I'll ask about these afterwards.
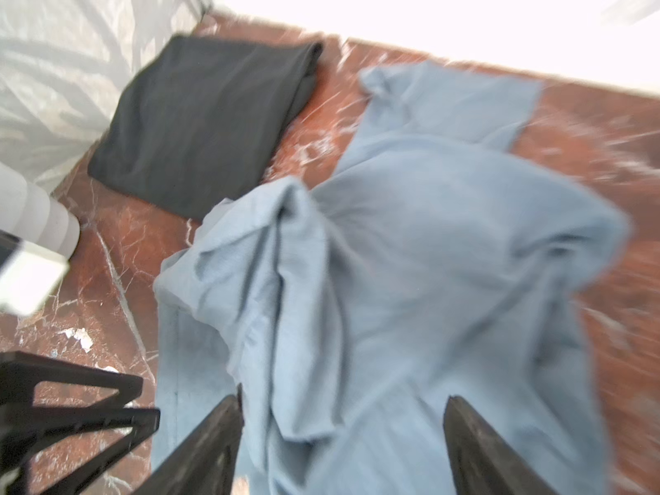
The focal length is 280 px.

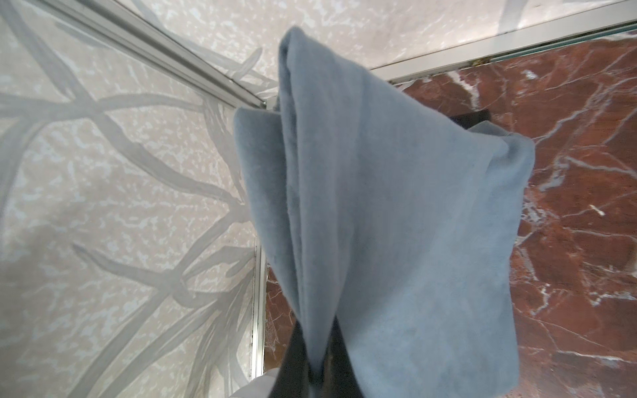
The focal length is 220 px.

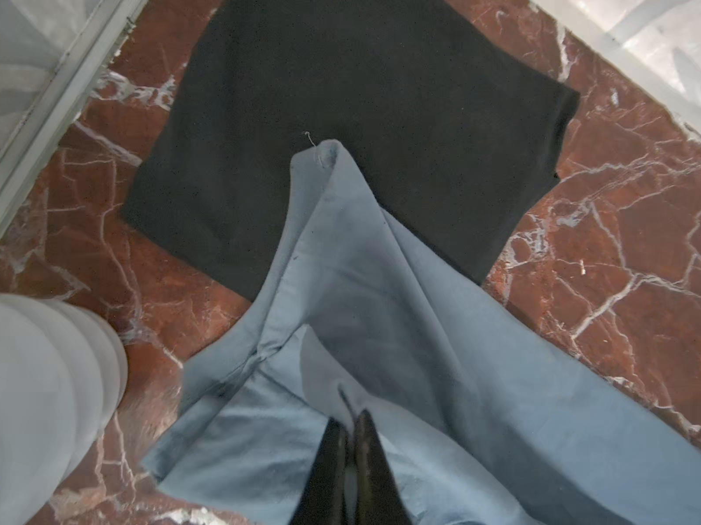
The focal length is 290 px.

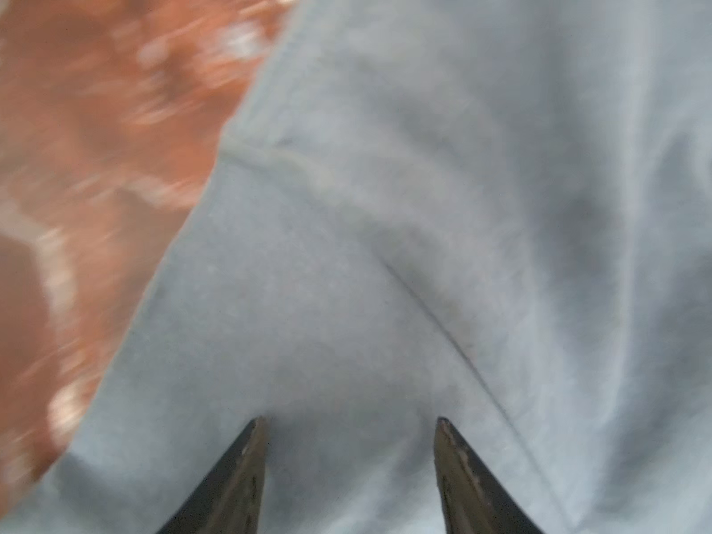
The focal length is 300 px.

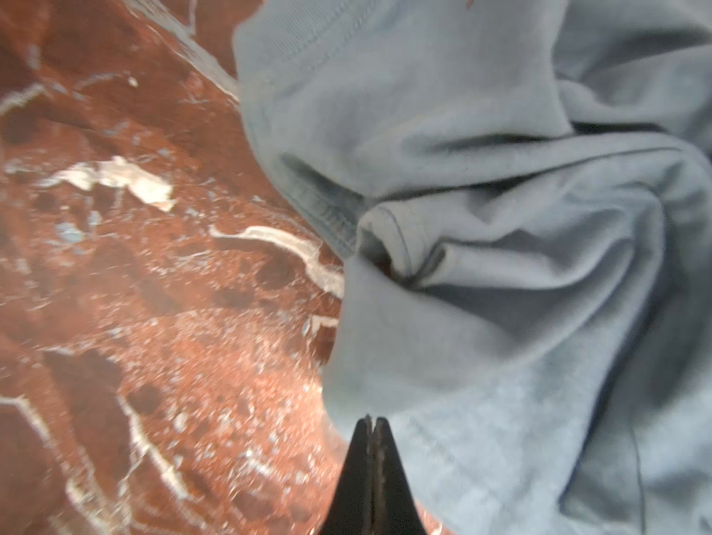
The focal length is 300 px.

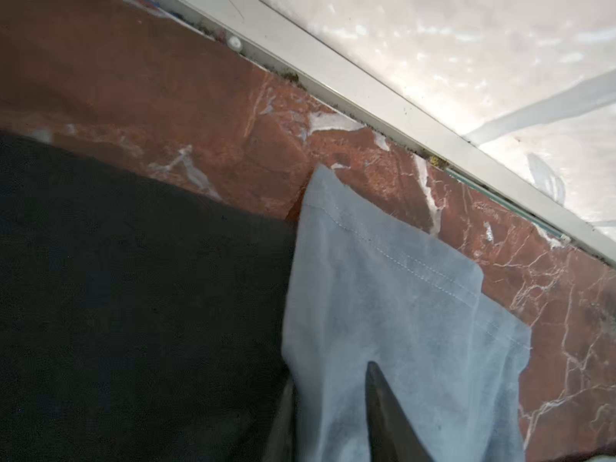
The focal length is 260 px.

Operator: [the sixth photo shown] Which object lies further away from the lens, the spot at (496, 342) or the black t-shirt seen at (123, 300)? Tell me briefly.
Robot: the spot at (496, 342)
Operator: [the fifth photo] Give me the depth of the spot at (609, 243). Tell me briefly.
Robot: It's about 105 mm away.
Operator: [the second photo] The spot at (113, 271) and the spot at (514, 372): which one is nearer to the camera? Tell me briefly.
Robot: That's the spot at (514, 372).
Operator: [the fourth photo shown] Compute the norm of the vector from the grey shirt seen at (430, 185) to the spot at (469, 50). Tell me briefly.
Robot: 42 mm
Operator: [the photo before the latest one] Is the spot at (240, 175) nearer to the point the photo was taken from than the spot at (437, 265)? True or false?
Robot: False
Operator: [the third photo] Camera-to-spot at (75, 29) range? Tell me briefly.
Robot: Around 249 mm.
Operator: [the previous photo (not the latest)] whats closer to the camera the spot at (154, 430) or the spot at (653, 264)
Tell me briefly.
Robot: the spot at (653, 264)
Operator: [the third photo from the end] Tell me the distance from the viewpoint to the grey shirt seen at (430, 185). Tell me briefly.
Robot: Roughly 99 mm from the viewpoint.
